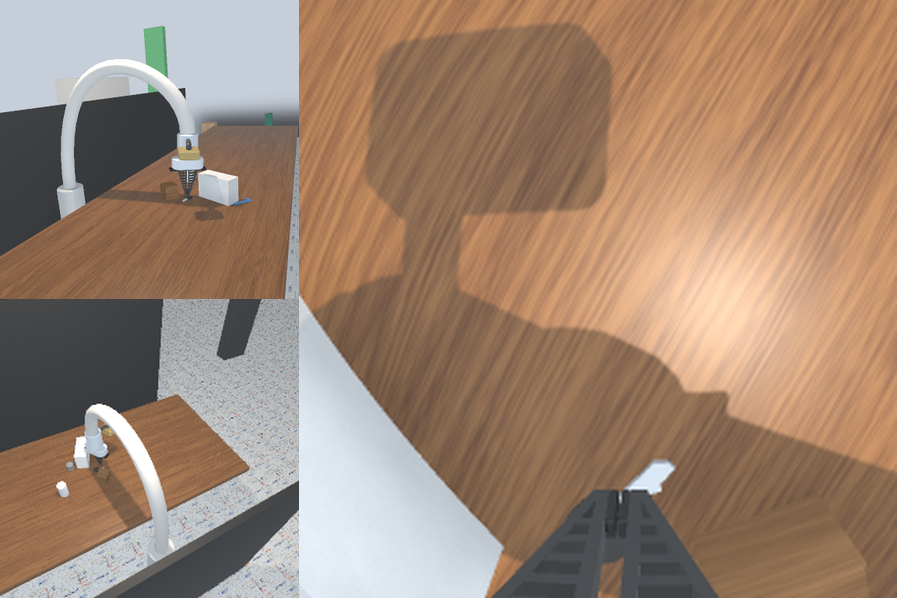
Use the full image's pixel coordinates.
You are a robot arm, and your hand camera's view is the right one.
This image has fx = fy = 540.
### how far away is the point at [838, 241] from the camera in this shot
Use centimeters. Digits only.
14.6

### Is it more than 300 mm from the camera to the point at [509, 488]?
no

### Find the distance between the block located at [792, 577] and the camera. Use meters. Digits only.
0.120

